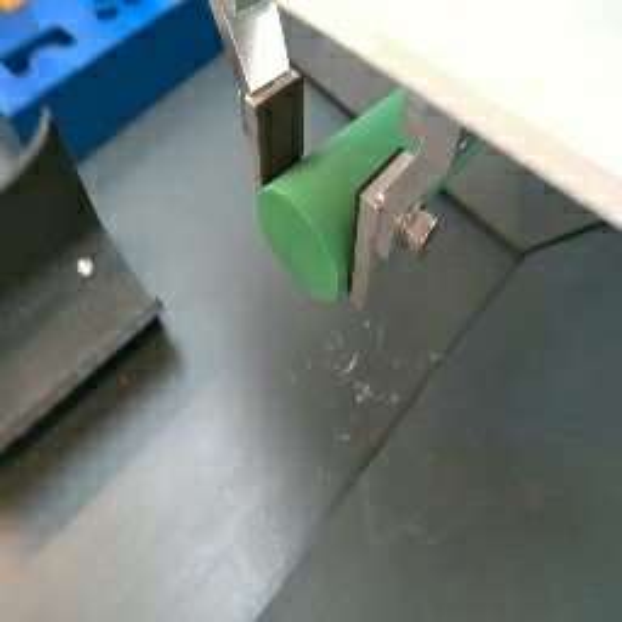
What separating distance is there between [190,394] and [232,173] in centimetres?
14.6

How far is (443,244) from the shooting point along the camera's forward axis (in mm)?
273

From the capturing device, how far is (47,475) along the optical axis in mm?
203

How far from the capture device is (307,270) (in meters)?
0.137

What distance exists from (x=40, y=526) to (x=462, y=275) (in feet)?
0.900

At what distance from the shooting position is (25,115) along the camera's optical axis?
267 millimetres

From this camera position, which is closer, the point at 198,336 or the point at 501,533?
the point at 501,533

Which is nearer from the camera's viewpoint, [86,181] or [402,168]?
[402,168]

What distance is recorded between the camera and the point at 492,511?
14.5 centimetres

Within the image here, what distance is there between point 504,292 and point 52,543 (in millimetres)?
278

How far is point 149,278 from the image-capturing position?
26.1 centimetres

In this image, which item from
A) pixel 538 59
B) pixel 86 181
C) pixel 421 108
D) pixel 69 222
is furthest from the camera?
pixel 86 181

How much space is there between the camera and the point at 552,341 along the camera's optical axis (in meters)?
0.191

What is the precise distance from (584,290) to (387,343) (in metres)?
0.109

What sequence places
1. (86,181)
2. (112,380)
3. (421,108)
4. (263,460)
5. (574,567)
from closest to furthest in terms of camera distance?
(421,108), (574,567), (263,460), (112,380), (86,181)

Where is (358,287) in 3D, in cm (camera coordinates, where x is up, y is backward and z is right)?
(0.6, -12.7, 1.8)

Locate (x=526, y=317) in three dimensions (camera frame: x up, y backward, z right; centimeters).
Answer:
(-0.3, -21.5, 12.7)

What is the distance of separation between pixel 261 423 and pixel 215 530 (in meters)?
0.048

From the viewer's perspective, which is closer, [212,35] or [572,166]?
[572,166]

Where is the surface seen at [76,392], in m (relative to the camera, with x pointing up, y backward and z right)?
(-0.036, -0.224, -0.135)

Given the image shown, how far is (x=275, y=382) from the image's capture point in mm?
227

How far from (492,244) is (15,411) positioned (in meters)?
0.315

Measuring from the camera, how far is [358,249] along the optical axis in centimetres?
11.8
